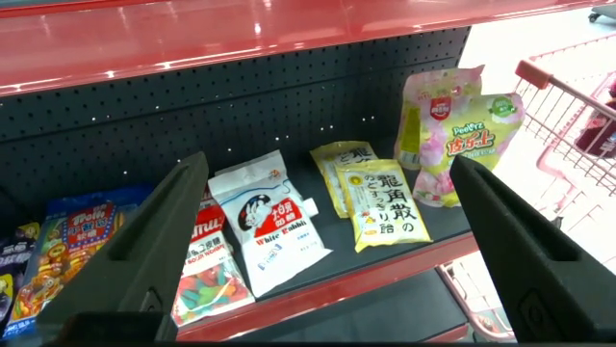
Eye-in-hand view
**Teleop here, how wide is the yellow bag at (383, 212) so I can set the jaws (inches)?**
about 4.7 in

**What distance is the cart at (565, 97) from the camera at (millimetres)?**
about 506 mm

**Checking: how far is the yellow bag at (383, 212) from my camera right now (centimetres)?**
about 54.0 cm

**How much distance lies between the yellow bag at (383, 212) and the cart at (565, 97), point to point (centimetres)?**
about 34.4 cm

